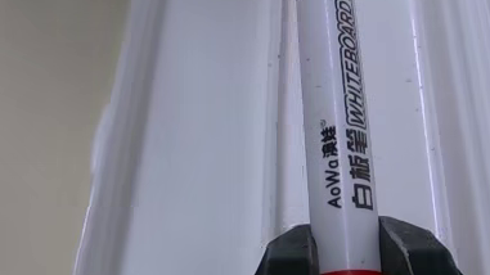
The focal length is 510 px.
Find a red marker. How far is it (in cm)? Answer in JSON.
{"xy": [335, 122], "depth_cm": 9.7}
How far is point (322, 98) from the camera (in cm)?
10.0
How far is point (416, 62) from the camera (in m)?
0.159
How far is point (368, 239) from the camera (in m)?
0.089
